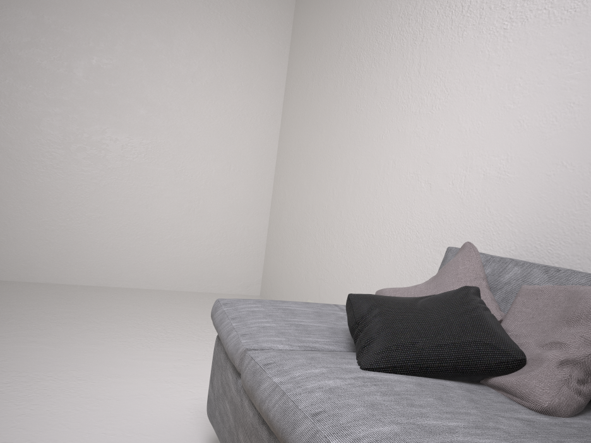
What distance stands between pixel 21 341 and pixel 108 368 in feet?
2.02

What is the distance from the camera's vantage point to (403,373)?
4.34 ft

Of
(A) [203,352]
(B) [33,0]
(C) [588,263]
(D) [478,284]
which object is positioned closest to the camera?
(D) [478,284]

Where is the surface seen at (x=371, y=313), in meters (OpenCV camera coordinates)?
(0.21, 0.25, 1.53)

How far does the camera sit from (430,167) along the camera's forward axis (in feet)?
9.27

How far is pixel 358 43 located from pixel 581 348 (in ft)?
9.80

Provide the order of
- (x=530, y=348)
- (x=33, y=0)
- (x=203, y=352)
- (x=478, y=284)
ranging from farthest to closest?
(x=33, y=0), (x=203, y=352), (x=478, y=284), (x=530, y=348)

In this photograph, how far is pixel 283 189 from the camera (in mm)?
5030

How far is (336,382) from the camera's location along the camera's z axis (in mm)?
1231

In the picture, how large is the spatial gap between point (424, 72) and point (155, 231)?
9.60ft

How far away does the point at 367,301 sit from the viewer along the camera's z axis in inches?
62.3

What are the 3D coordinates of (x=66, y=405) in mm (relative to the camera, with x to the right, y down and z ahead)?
(-860, 692, 2151)

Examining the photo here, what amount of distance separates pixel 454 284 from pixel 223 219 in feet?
12.0

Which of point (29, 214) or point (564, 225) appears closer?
point (564, 225)

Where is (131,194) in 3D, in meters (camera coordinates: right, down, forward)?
(-1.42, -0.24, 4.90)

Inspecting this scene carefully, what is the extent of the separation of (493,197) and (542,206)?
289 mm

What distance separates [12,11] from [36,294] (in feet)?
7.39

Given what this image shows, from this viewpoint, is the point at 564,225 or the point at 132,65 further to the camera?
the point at 132,65

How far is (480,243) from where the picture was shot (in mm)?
2400

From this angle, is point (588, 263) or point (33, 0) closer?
point (588, 263)

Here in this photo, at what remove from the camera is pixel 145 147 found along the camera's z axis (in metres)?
4.92

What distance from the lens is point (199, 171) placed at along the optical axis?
16.7ft

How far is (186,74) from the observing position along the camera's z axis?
5.00 meters
